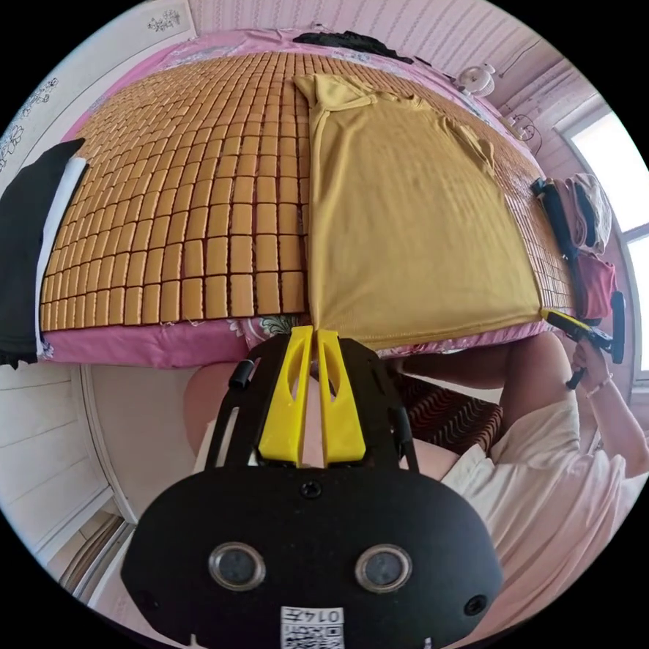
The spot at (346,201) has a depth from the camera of 8.7 inches.
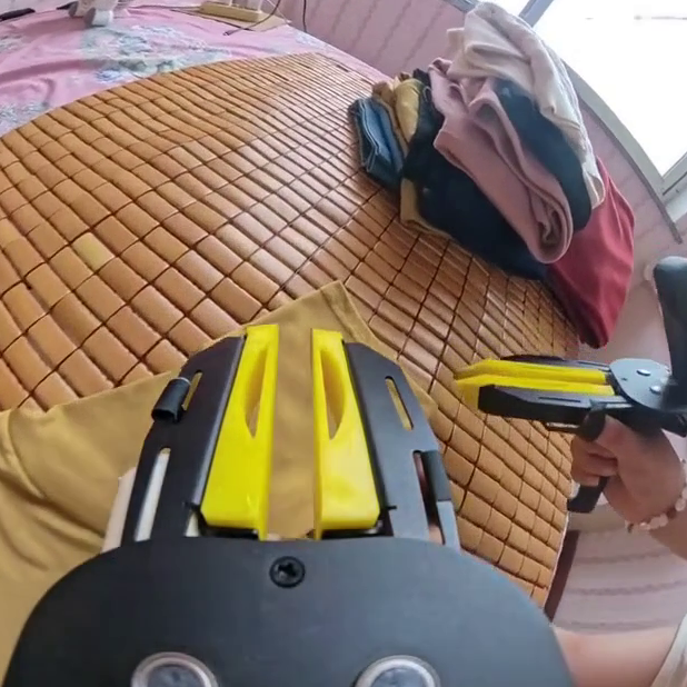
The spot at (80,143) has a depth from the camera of 8.6 inches.
